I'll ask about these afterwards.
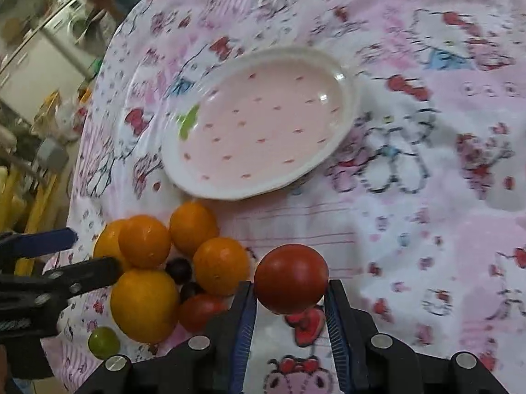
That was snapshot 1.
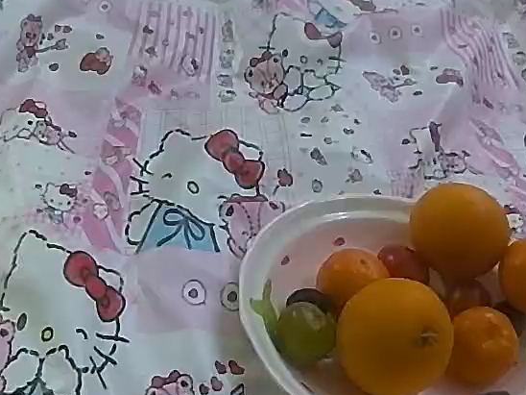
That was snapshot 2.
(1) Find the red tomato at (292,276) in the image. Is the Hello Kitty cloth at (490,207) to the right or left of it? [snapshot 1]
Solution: right
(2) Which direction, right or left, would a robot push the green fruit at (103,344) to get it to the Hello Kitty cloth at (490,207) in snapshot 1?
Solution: right
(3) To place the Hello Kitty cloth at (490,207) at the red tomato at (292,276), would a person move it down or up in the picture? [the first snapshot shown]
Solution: down
